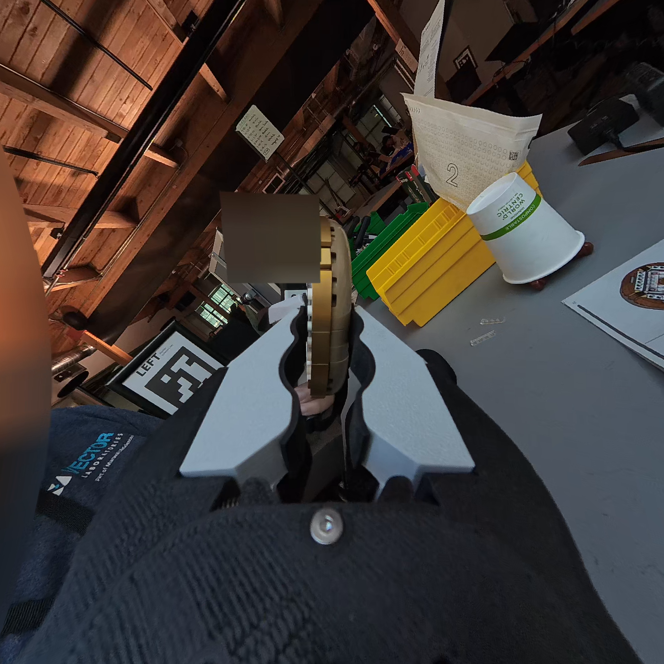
What is the distance between the camera and the spot at (240,394)? A rough figure will do. Spell it out. Answer: eight centimetres
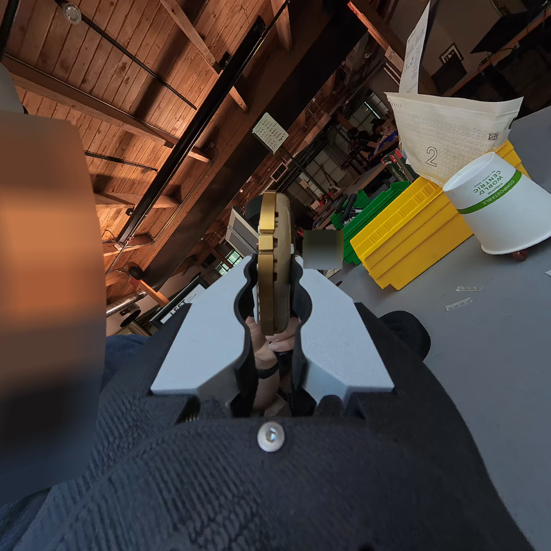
What is the distance between the camera and the spot at (430,344)? A rough figure will do. Spell it out. Answer: thirty-one centimetres
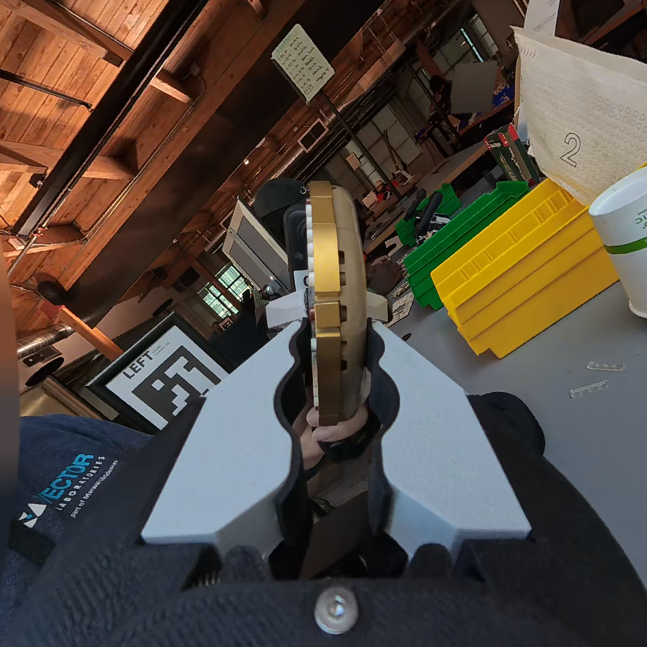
What is the distance between the camera and the spot at (418,232)? A rough figure will do. Spell it out. Answer: one hundred four centimetres
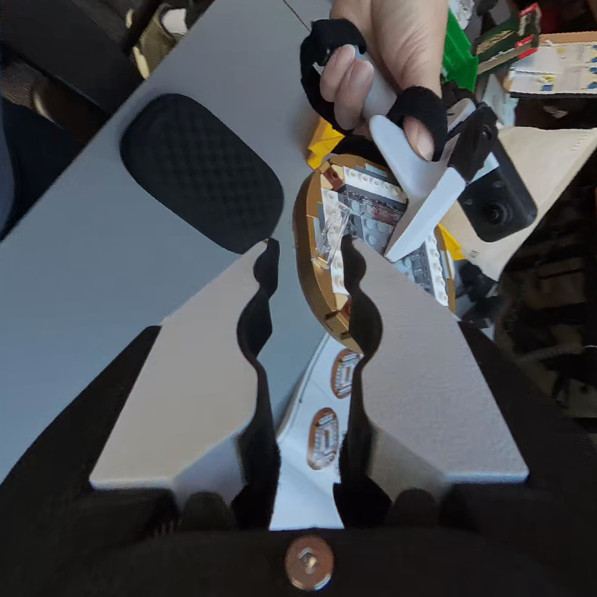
What is the distance between the camera and the spot at (401,345)? A rough figure will do. Spell it out. Answer: nine centimetres
